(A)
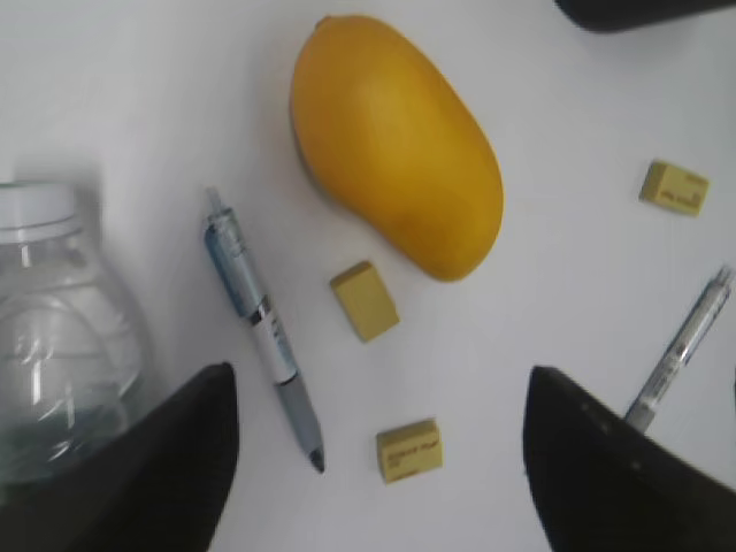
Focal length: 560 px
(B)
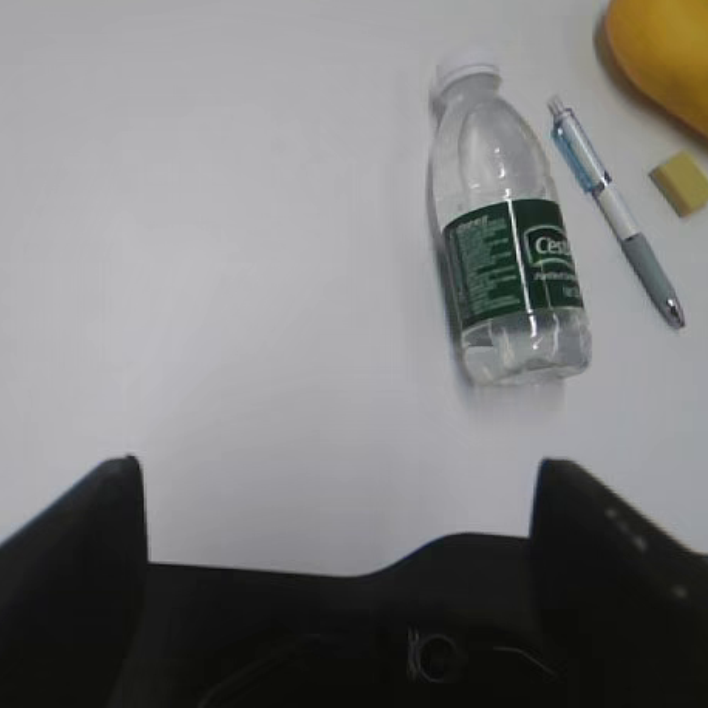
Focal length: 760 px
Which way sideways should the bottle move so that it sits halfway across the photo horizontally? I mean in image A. right
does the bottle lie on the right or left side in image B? right
